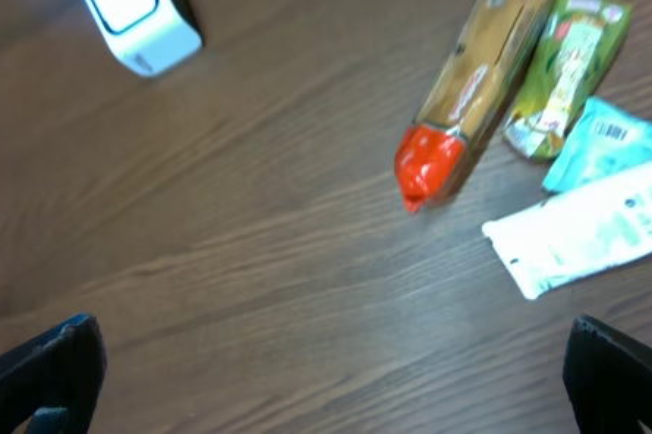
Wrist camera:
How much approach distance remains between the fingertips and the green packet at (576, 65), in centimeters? approx. 29.1 cm
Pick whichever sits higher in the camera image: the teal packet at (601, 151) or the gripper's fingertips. the teal packet at (601, 151)
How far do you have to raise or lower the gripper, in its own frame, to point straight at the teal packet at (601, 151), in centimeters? down by 7.2 cm
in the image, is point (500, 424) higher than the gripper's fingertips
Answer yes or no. no
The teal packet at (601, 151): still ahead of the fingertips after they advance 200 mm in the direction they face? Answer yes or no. yes
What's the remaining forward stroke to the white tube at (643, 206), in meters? approx. 0.225 m
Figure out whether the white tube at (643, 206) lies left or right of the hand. right
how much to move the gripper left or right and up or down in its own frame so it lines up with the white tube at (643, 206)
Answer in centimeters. right by 22.1 cm, down by 9.3 cm
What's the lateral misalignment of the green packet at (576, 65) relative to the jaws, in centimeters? right by 18.4 cm
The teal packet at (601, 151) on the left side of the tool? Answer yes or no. no
